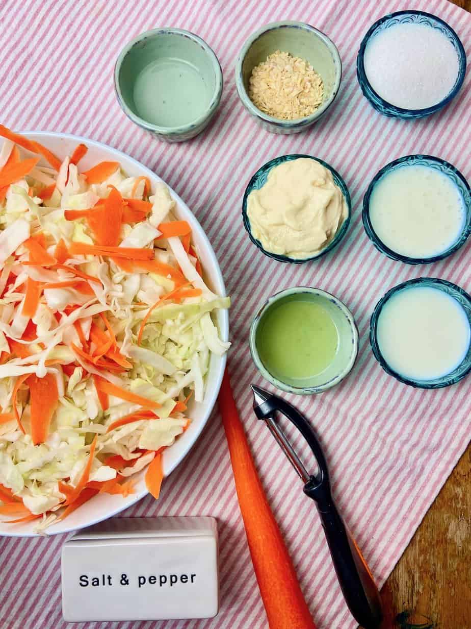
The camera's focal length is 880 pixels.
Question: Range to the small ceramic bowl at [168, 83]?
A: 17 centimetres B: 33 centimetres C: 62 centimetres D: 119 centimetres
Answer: C

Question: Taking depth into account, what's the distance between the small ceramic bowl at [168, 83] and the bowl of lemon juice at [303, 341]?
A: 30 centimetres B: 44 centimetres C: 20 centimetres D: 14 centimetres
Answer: C

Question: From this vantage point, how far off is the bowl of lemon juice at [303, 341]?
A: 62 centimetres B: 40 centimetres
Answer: A

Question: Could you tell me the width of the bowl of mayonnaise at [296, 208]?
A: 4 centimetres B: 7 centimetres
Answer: B

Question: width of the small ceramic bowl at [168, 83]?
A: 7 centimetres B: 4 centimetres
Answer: A

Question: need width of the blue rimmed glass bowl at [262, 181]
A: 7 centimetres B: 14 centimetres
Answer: A

